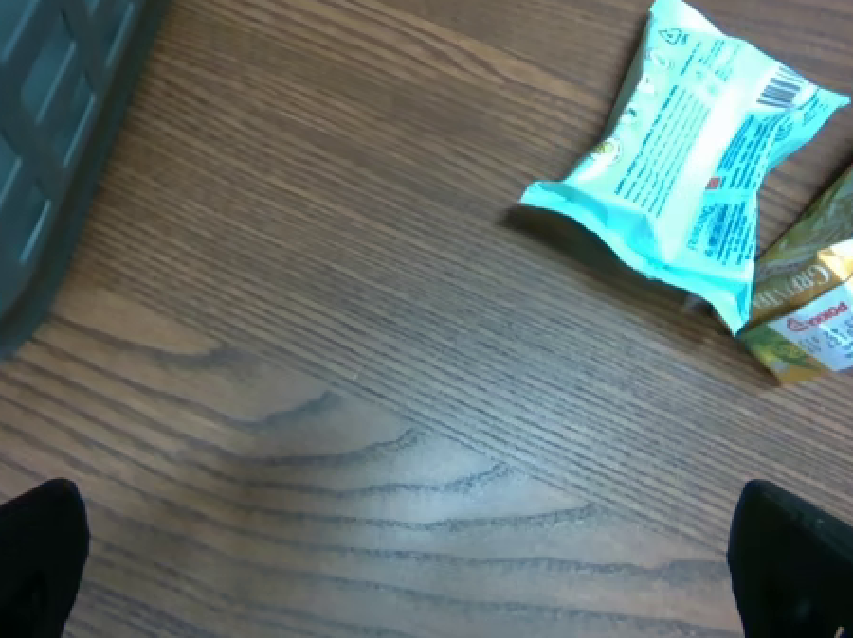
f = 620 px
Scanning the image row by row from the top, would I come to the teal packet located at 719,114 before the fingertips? Yes.
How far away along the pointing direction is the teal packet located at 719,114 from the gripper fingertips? 165 millimetres.
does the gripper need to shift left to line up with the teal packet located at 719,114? No.
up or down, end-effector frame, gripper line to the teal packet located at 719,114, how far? Up by 34 millimetres.
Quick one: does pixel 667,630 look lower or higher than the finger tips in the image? Lower.
